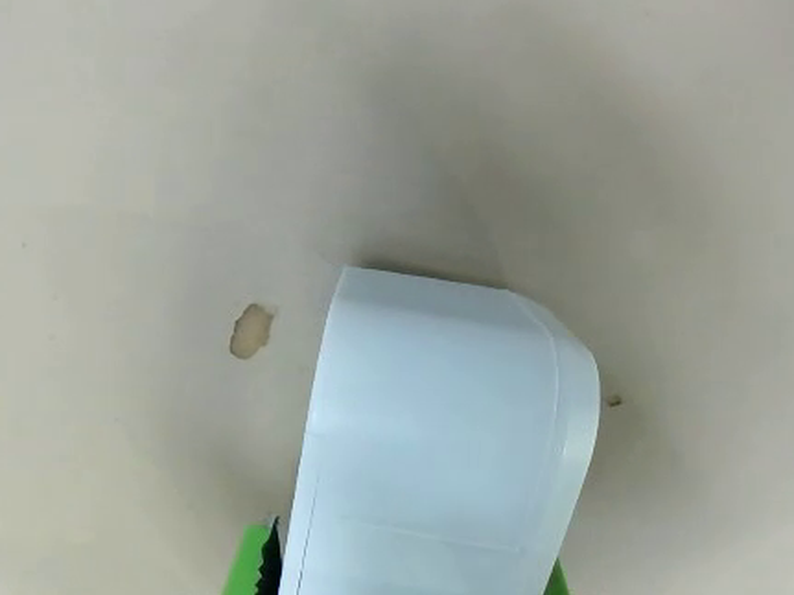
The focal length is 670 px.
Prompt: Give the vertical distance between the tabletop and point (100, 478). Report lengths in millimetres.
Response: 0

